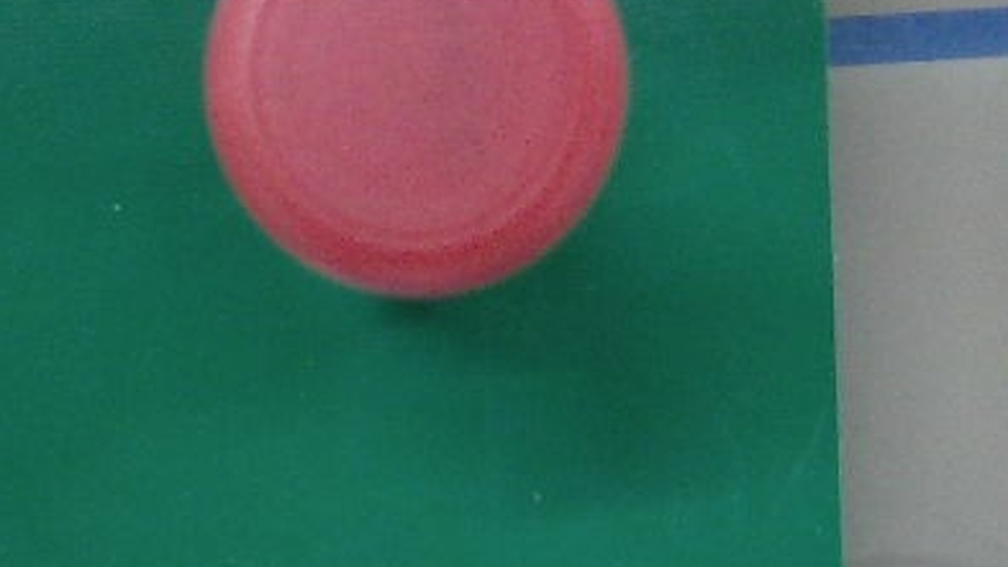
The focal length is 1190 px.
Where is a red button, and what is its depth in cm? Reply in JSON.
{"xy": [419, 75], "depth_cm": 13.5}
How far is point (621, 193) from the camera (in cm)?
17.7
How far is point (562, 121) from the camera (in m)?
0.136
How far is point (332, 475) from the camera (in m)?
0.182
